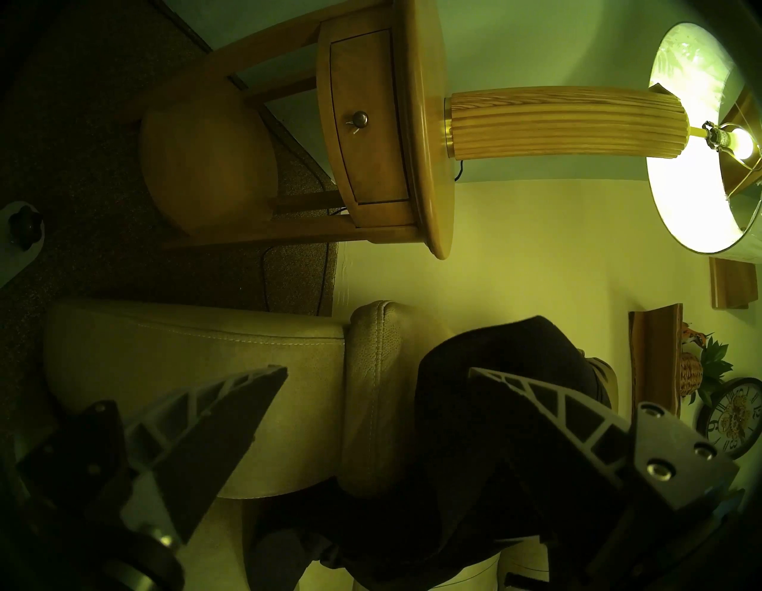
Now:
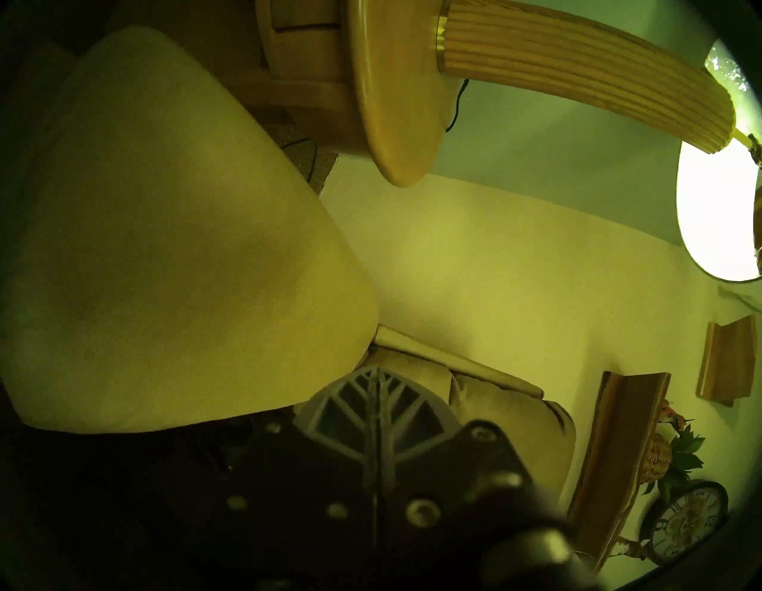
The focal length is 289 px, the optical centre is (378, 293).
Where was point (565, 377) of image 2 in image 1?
[598, 326]
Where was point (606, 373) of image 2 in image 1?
[631, 313]
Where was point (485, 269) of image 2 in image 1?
[504, 255]
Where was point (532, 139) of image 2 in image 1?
hidden
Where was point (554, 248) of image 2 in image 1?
[558, 218]
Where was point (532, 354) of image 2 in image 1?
[564, 315]
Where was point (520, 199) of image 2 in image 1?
[515, 184]
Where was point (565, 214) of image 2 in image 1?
[559, 185]
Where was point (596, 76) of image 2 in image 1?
[570, 141]
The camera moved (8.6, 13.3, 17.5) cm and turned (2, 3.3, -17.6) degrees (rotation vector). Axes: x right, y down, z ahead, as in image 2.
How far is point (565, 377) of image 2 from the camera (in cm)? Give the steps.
Match in image 1: (598, 326)
Lens distortion: too large to triangulate
Depth ≈ 95.4 cm
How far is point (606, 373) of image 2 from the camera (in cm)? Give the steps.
Match in image 1: (631, 313)
Lens distortion: too large to triangulate
Depth ≈ 92.1 cm
